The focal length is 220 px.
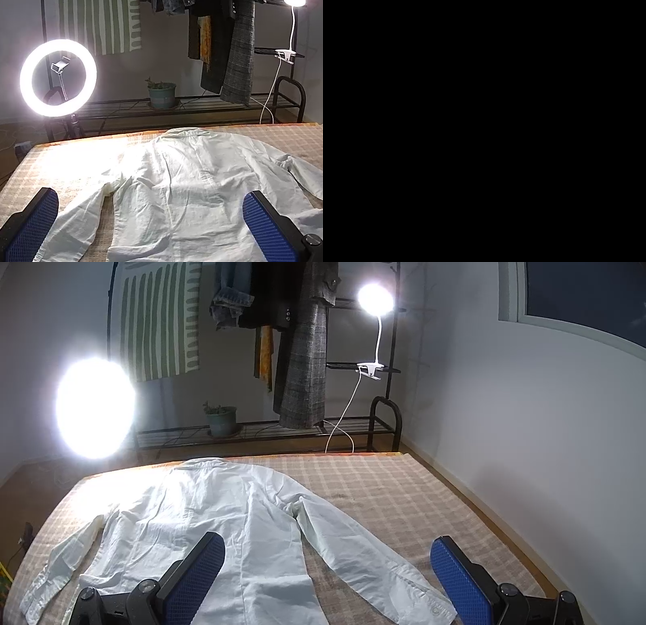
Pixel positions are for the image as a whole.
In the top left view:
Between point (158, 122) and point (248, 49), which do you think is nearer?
point (248, 49)

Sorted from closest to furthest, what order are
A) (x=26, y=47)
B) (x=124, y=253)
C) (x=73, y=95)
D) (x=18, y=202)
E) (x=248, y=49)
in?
1. (x=124, y=253)
2. (x=18, y=202)
3. (x=73, y=95)
4. (x=248, y=49)
5. (x=26, y=47)

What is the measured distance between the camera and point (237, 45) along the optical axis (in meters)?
0.880

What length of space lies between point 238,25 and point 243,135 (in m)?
0.484

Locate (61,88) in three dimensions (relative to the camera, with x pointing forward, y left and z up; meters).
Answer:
(0.632, 0.305, 0.131)

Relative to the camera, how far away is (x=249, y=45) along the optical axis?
0.852 meters

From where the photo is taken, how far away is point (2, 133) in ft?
4.814

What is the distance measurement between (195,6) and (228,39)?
22.4 cm

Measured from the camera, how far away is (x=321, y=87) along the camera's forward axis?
1278mm

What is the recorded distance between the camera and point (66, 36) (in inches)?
36.91

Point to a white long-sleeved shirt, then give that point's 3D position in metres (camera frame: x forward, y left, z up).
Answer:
(183, 224), at (0.400, -0.045, -0.179)

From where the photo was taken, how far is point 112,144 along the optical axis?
0.707 metres

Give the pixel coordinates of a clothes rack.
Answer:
(294, 29)

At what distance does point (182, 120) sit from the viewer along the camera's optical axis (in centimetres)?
111.2

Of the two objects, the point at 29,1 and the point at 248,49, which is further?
the point at 29,1

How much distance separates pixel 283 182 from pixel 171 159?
30.3 cm

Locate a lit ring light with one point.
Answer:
[58,76]

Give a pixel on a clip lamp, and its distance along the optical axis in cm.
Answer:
(294,1), 74.9 cm

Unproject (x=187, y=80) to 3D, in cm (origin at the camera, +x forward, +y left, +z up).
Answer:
(150.0, -17.7, 34.6)

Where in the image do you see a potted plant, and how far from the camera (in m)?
(161,92), 1.109 m

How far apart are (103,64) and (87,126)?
0.504m

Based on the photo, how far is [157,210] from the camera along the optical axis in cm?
42.3
